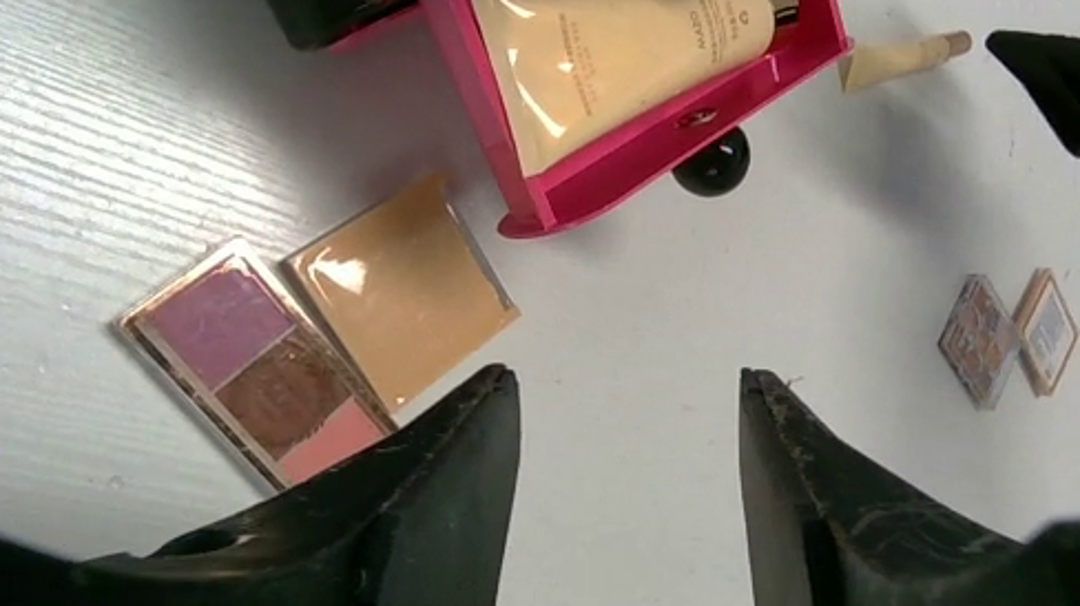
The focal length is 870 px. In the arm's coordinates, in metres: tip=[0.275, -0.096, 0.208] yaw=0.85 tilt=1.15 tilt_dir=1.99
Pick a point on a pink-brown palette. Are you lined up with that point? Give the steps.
Pink-brown palette: pixel (224, 330)
Going straight down, the gripper lands at: (255, 376)
Gap right in the picture ≈ -0.010 m
Gap up in the picture ≈ 0.016 m
Picture right, in the arm's axes = (cos(yaw), sin(yaw)) = (cos(0.85), sin(0.85)) = (0.660, 0.751)
Picture up, in the arm's axes = (-sin(yaw), cos(yaw)) = (-0.751, 0.660)
Move = gap right × picture right + gap up × picture up = -0.010 × (0.660, 0.751) + 0.016 × (-0.751, 0.660) = (-0.019, 0.003) m
New position = tip + move = (0.275, -0.096) + (-0.019, 0.003) = (0.256, -0.093) m
Length of the move = √((-0.019)² + 0.003²) = 0.019 m
Lined up (within 0.02 m)? 0.019 < 0.02, so yes
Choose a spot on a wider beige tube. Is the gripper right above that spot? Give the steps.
Wider beige tube: pixel (589, 58)
Going straight down, the gripper lands at: (255, 376)
Gap right in the picture ≈ 0.057 m
Gap up in the picture ≈ 0.096 m
Picture right, in the arm's axes = (cos(yaw), sin(yaw)) = (cos(0.85), sin(0.85)) = (0.660, 0.751)
Picture up, in the arm's axes = (-sin(yaw), cos(yaw)) = (-0.751, 0.660)
Move = gap right × picture right + gap up × picture up = 0.057 × (0.660, 0.751) + 0.096 × (-0.751, 0.660) = (-0.034, 0.106) m
New position = tip + move = (0.275, -0.096) + (-0.034, 0.106) = (0.241, 0.010) m
Length of the move = √((-0.034)² + 0.106²) = 0.111 m
Lined up (within 0.02 m)? 0.111 ≥ 0.02, so no
